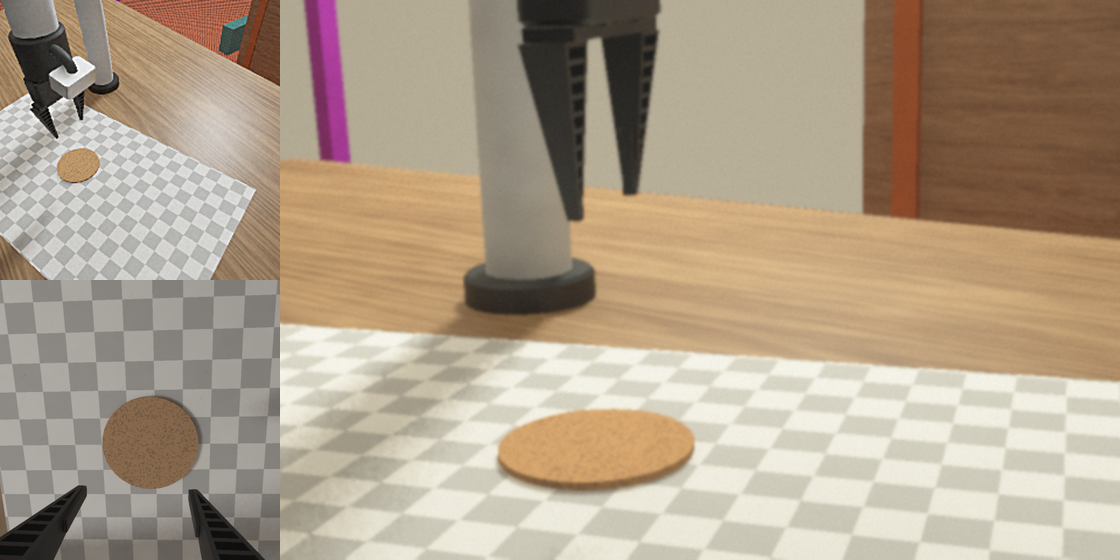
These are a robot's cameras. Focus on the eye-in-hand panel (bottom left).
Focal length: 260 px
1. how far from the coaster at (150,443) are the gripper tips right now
110 mm
